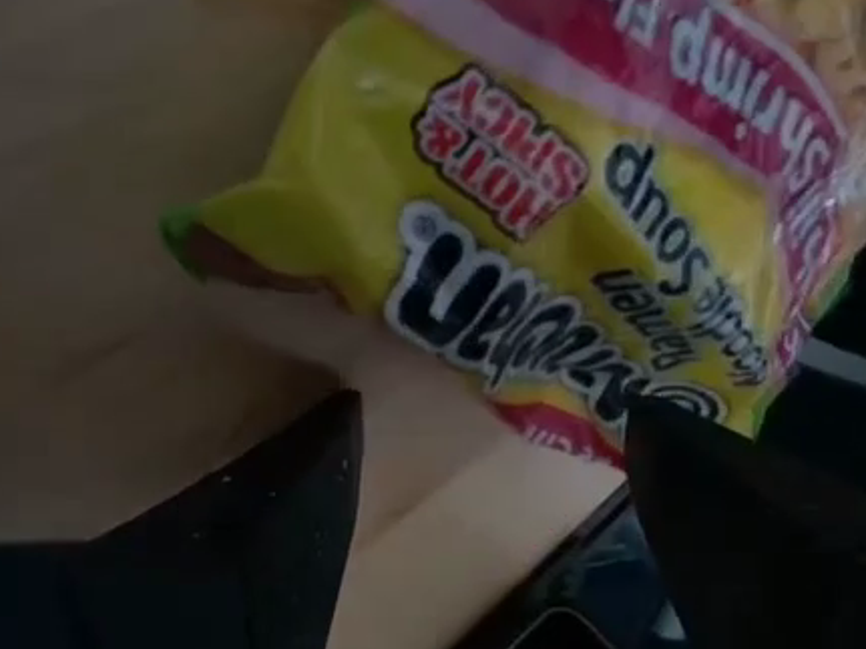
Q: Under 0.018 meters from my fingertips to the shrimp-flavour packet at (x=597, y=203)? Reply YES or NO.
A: NO.
